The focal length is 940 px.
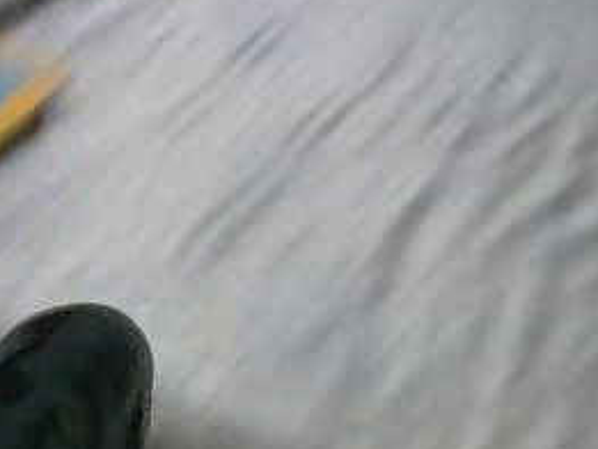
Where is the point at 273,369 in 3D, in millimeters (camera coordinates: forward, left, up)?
(392, 10, -62)

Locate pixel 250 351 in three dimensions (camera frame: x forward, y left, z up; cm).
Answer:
(39.9, 2.0, -5.5)

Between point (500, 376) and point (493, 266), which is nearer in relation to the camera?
point (500, 376)

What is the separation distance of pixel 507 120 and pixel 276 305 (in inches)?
11.61

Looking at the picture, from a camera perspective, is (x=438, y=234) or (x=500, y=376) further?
(x=438, y=234)

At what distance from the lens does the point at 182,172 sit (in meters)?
0.499

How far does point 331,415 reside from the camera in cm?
37.7

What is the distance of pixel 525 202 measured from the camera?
56.5cm

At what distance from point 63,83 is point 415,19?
327 mm

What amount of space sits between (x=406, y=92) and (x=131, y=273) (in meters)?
0.288

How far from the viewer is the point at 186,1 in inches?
26.51

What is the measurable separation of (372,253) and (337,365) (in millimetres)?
92

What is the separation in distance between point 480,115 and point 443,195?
0.125 meters

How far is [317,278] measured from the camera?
0.454m

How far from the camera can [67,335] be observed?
0.299 feet

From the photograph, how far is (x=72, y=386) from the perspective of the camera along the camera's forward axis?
8.0 centimetres

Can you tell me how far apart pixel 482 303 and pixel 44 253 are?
209mm

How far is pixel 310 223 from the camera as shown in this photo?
0.490 m

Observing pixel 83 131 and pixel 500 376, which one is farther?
pixel 83 131

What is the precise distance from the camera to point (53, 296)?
399 mm

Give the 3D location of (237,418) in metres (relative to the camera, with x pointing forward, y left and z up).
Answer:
(0.364, 0.024, -0.076)
